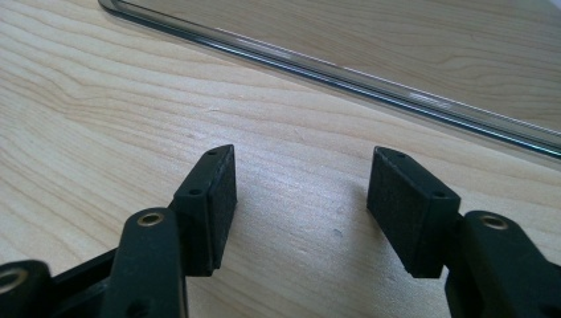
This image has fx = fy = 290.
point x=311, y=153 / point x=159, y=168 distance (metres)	0.061
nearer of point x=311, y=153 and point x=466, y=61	point x=311, y=153
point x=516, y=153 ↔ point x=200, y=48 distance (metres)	0.153
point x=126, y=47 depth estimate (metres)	0.149
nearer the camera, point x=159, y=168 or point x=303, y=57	point x=159, y=168
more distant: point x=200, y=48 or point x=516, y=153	point x=200, y=48
